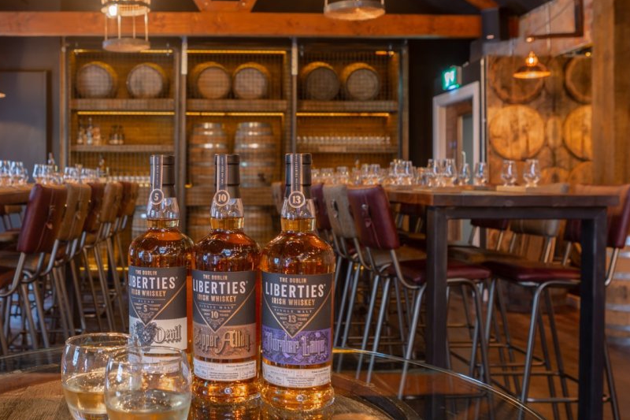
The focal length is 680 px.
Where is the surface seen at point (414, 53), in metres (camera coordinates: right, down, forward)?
(1.21, -1.93, 8.53)

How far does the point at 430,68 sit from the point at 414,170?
2.84 m

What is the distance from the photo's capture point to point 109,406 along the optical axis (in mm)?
747

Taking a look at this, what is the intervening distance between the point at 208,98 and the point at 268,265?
23.1 ft

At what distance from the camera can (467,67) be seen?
7293 mm

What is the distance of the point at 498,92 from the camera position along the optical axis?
6774 millimetres

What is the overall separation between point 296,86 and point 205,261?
7.12 m

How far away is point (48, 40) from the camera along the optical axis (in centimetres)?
777

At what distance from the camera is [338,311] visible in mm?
5044

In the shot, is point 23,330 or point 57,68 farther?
point 57,68

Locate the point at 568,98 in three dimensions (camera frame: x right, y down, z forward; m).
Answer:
(2.38, -1.07, 6.78)

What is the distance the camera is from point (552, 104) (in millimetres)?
6812

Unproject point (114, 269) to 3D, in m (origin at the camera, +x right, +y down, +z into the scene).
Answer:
(-1.45, 0.43, 4.79)

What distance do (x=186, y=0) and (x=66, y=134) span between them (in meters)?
2.22

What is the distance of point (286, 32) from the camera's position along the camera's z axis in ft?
24.5

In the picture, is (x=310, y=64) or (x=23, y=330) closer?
(x=23, y=330)

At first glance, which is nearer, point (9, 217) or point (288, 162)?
point (288, 162)

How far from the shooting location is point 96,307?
4.34 m

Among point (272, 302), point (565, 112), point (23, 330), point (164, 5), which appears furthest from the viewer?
point (164, 5)

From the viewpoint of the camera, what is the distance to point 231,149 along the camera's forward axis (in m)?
7.94

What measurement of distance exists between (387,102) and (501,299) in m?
5.09

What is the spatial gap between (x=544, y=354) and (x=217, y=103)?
17.5ft

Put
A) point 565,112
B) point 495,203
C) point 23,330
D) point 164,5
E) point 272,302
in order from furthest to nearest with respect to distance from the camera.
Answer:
point 164,5 > point 565,112 > point 23,330 > point 495,203 > point 272,302
